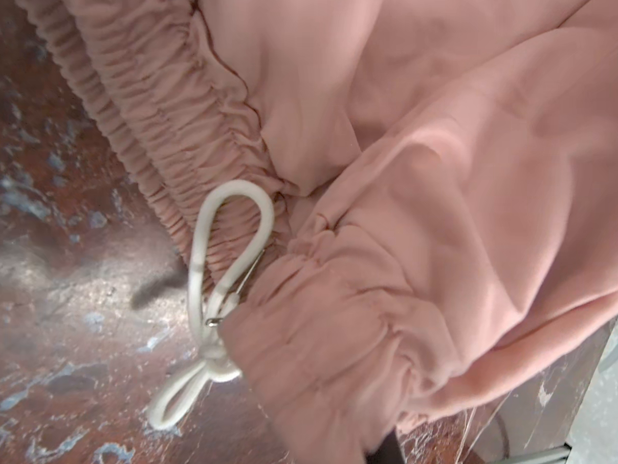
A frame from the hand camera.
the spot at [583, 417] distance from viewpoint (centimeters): 61
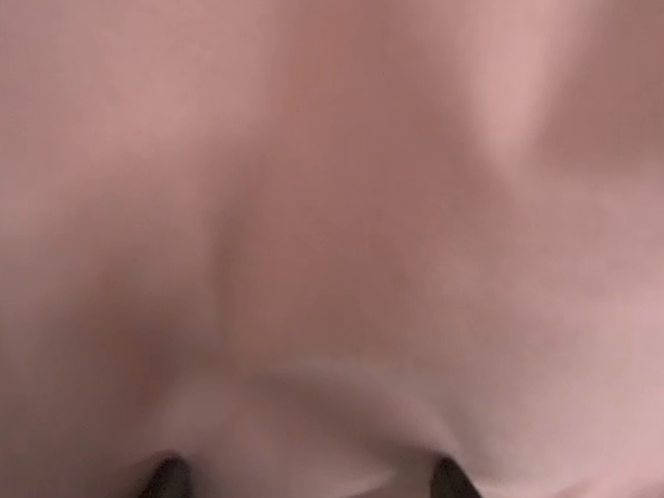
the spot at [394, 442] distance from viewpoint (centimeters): 10
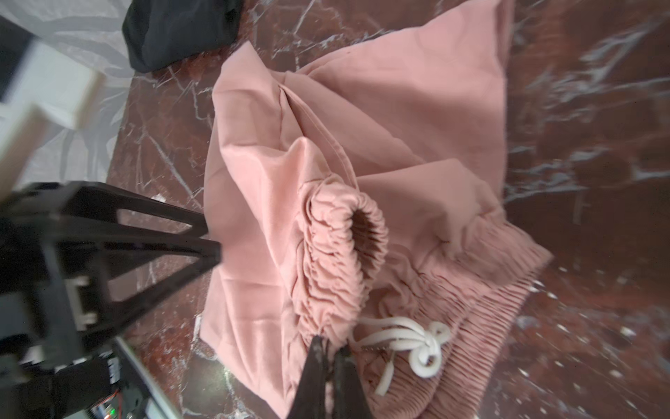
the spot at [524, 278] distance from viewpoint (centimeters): 15
